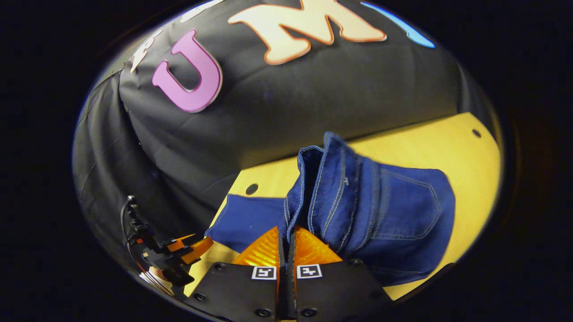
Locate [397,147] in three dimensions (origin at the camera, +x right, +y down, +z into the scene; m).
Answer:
(0.318, -0.056, 0.321)

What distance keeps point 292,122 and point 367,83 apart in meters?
0.302

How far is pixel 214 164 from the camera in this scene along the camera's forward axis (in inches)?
26.14

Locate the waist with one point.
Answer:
[322, 179]

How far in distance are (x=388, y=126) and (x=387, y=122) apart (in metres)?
0.020

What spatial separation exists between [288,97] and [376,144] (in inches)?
12.78

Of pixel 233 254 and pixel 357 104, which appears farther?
pixel 357 104

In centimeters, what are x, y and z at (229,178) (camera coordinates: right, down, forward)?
(-31.6, 8.8, 73.4)

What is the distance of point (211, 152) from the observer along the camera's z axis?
60.5 centimetres

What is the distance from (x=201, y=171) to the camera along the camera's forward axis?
0.702 meters

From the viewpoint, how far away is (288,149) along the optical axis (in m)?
0.561

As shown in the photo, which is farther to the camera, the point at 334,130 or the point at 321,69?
the point at 334,130

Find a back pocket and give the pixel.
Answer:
(403, 205)

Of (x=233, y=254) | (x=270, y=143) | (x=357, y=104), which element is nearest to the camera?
(x=233, y=254)

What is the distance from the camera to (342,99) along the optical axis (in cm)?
38.7

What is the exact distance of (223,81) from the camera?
1.211ft

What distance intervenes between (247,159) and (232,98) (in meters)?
0.311

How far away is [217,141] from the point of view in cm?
56.1

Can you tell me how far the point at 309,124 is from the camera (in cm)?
47.3
